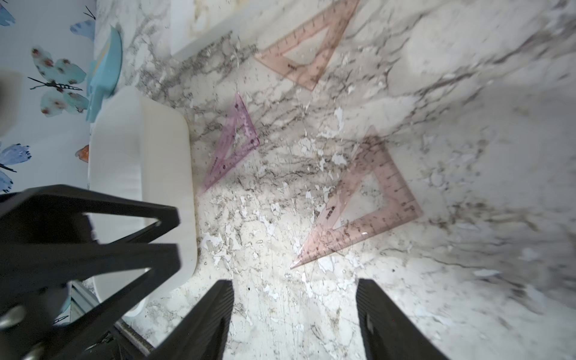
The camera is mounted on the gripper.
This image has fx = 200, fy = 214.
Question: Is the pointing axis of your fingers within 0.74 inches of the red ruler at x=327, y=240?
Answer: Nope

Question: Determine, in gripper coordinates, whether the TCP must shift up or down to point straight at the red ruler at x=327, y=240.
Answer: down

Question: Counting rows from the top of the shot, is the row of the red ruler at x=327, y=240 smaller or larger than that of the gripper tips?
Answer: Smaller

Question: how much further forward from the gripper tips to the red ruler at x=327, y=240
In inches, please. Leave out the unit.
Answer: 2.7

